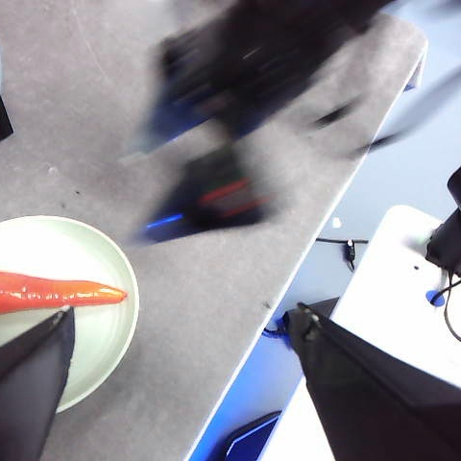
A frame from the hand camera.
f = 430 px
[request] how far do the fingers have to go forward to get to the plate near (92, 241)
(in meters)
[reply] 0.295 meters
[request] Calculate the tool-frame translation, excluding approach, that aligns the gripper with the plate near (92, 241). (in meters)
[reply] 0.093 meters left; 0.093 meters down
